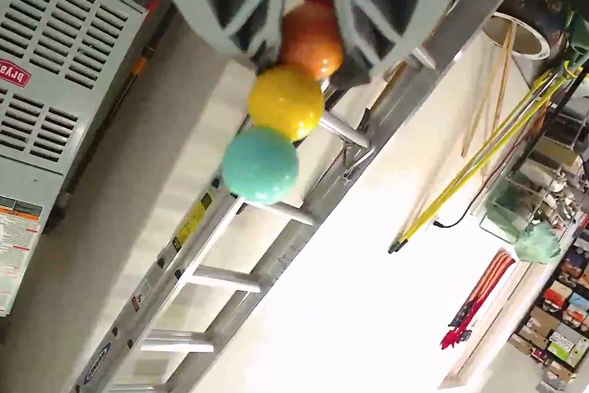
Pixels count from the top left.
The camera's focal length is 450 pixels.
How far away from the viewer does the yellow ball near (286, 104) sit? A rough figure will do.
Approximately 4 inches
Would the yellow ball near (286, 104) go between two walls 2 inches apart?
Yes
